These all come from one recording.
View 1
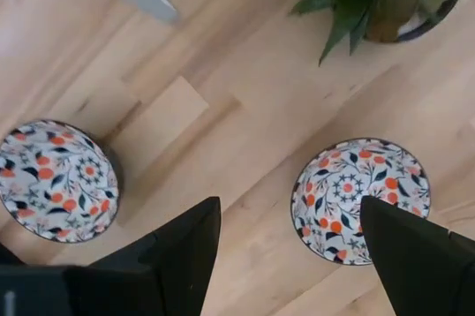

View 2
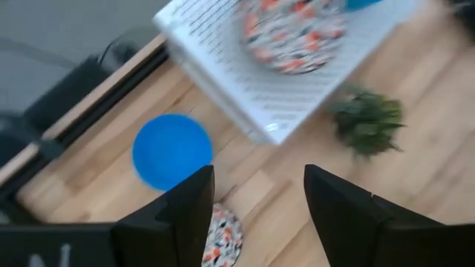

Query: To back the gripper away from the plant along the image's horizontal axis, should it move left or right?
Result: left
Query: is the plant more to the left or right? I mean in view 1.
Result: right
